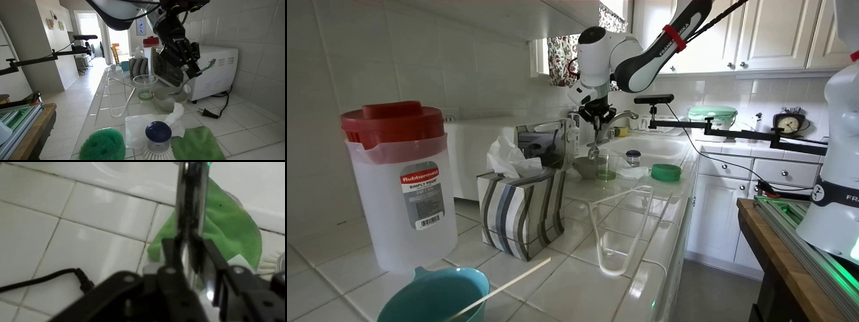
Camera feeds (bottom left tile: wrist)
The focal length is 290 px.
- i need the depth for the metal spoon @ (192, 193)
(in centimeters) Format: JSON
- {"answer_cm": 17.0}
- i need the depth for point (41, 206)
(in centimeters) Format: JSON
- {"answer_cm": 37.1}
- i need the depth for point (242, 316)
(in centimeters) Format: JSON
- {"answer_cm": 10.9}
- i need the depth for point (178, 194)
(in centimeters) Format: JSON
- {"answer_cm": 17.6}
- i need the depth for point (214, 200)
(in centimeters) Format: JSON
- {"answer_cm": 35.9}
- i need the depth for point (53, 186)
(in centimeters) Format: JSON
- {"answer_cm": 38.2}
